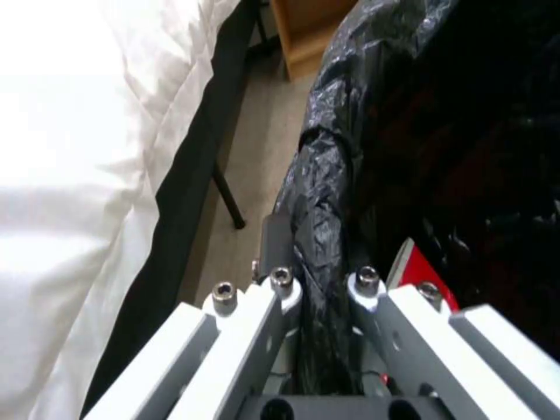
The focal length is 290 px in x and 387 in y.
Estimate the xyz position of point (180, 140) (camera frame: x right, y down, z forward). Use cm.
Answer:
(-14.6, -7.7, 42.3)

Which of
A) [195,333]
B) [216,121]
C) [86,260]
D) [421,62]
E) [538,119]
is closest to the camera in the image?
[195,333]

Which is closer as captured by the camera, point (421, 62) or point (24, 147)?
point (421, 62)

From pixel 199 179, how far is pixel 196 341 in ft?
1.622

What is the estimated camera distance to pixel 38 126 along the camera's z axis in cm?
21.0

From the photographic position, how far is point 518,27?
0.148m

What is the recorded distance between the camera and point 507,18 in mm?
145

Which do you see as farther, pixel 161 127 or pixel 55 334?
pixel 161 127

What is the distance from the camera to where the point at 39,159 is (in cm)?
20.6

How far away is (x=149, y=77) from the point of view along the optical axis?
0.357 metres

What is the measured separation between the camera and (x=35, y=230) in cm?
19.9

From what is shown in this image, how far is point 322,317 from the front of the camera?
94mm

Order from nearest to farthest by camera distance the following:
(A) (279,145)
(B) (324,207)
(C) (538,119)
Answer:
(B) (324,207), (C) (538,119), (A) (279,145)

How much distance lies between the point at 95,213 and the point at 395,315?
254 millimetres

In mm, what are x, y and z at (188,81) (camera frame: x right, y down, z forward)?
(-145, -154, 456)

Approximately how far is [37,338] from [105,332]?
6.5 centimetres

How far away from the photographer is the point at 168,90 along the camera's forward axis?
398 millimetres

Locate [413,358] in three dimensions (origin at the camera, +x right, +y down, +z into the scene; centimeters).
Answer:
(3.4, 2.9, 7.3)

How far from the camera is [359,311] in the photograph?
9.3cm

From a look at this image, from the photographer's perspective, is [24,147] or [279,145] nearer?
[24,147]

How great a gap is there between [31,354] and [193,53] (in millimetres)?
390

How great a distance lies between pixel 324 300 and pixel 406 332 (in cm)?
2.7

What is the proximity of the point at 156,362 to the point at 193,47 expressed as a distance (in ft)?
1.567
